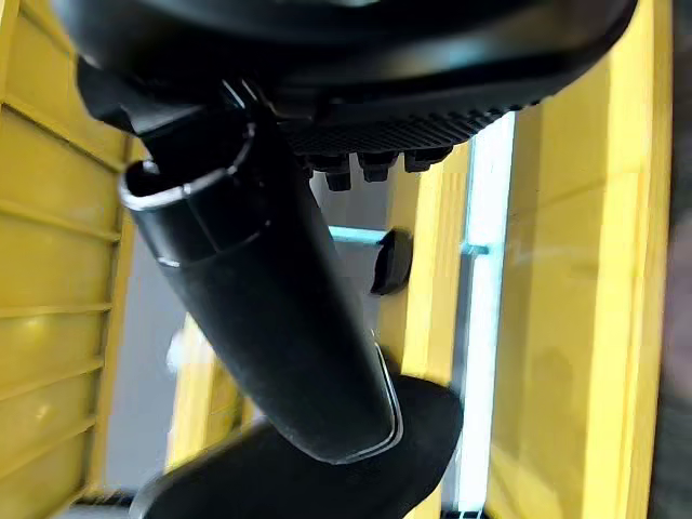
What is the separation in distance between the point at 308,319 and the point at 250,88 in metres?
0.04

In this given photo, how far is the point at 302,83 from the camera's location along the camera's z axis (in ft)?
0.17

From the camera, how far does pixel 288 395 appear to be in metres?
0.07

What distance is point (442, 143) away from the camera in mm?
82

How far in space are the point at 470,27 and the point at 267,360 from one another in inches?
2.65

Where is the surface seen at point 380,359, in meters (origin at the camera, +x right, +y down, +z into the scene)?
(0.011, 0.030, 0.106)

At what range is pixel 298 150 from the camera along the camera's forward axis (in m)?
0.08

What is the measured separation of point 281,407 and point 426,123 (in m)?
0.07

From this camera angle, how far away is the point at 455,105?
6.0cm

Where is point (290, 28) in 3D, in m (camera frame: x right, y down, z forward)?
(-0.007, -0.032, 0.044)

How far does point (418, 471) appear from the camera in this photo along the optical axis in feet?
1.05

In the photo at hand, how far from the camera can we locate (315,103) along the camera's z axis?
5.8 centimetres

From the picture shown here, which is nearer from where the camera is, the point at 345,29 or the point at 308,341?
the point at 345,29

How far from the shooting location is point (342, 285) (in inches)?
2.89

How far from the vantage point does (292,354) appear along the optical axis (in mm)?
70

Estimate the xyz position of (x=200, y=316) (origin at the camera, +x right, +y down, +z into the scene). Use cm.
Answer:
(-2.9, 1.0, 6.5)

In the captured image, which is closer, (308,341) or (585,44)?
(585,44)

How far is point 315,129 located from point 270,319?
1.60 inches

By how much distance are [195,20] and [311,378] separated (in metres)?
0.07

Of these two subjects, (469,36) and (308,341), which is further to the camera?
(308,341)

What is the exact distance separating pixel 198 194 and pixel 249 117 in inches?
0.58
